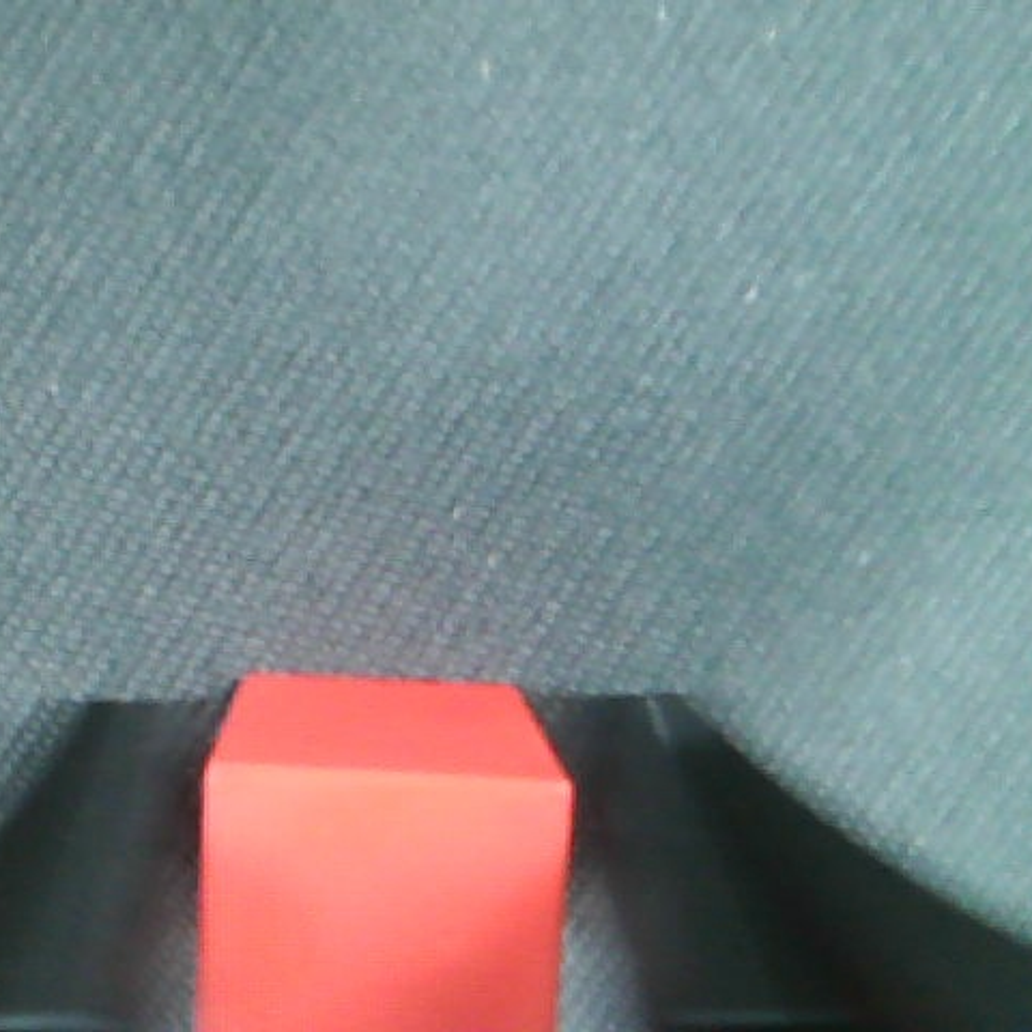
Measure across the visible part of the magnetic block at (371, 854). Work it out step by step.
Real size ≈ 3.1 cm
Edge pixels: (203, 851), (569, 859)
Size in the image = √((569 − 203)² + (859 − 851)²) = 366 px
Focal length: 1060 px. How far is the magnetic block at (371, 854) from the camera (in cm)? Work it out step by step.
Depth = focal length × real size ÷ size in the image = 1060 × 3.1 ÷ 366 = 9.0 cm
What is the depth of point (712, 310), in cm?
12.6
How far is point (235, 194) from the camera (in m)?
0.122
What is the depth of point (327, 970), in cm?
9.2
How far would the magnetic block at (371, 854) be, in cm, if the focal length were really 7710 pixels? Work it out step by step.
Depth = focal length × real size ÷ size in the image = 7710 × 3.1 ÷ 366 = 65.3 cm
